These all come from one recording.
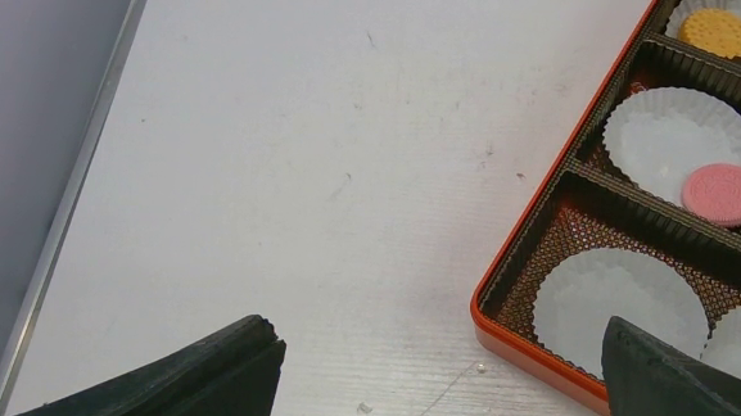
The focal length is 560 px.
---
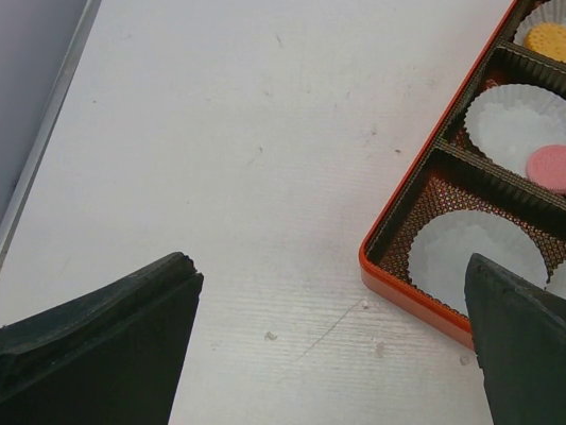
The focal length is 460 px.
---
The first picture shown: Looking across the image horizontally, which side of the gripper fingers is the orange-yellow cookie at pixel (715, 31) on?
Right.
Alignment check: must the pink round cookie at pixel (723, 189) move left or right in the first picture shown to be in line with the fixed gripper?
Left.
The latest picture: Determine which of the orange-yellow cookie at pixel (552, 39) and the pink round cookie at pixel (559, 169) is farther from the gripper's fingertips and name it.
The orange-yellow cookie.
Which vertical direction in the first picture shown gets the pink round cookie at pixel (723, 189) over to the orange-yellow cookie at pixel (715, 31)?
Up.
